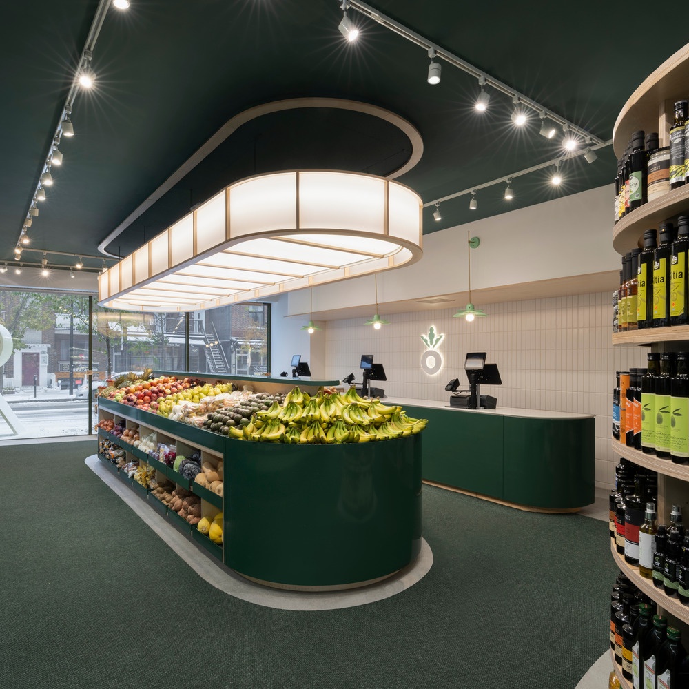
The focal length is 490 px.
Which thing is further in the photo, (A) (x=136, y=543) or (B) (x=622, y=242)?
(A) (x=136, y=543)

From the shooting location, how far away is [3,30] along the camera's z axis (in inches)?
111

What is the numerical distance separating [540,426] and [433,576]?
242cm

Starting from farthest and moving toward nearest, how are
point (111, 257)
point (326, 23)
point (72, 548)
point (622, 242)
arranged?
point (111, 257)
point (72, 548)
point (326, 23)
point (622, 242)

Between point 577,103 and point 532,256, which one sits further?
point 532,256

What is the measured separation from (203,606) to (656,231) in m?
3.40

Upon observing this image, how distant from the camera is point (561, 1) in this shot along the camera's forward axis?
2.58 m

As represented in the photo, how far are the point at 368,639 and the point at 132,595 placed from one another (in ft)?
5.72

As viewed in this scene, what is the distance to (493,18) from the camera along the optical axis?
2.71 m

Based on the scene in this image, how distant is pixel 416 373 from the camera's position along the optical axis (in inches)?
352

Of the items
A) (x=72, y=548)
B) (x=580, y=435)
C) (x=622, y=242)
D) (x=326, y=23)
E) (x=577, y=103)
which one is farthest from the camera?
(x=580, y=435)

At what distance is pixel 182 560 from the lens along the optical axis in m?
4.14

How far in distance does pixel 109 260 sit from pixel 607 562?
9.35 metres

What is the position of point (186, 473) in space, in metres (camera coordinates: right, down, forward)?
(-1.48, 1.21, 4.59)

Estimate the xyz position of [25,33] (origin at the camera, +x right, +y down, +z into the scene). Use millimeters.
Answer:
(-1859, -1811, 2852)

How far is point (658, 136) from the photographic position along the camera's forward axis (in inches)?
67.2

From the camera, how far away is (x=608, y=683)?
2352 millimetres

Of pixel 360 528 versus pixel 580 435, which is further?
pixel 580 435

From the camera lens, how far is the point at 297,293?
1054 cm

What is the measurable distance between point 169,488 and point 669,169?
5355 millimetres

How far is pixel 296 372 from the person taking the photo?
1073 centimetres

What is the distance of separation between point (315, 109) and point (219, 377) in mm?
3799

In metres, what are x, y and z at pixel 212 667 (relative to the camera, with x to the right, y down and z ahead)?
(-0.72, 1.76, 2.67)
